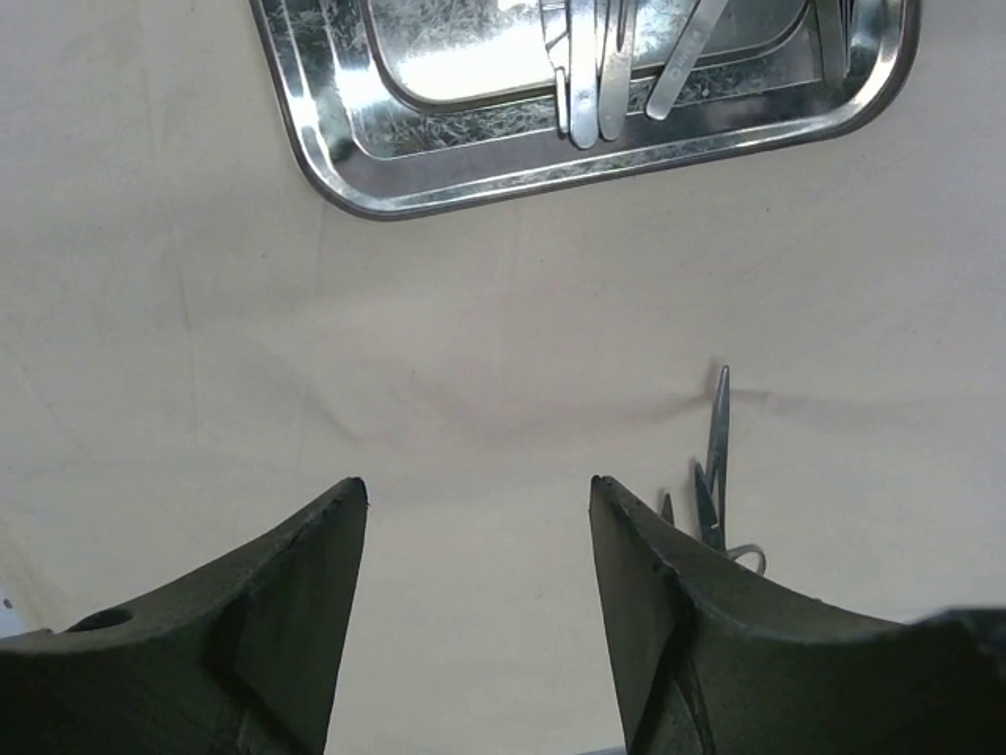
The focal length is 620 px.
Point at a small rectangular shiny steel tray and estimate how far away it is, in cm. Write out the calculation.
Pixel: (425, 106)
Endpoints: (282, 108), (882, 108)
Size in the image = 882 - 282 = 600 px
True size ≈ 24.1 cm
Depth = focal length * true size / size in the image = 620 * 24.1 / 600 = 24.9 cm
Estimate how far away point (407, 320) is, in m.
0.27
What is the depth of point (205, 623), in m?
0.07
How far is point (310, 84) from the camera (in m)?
0.23
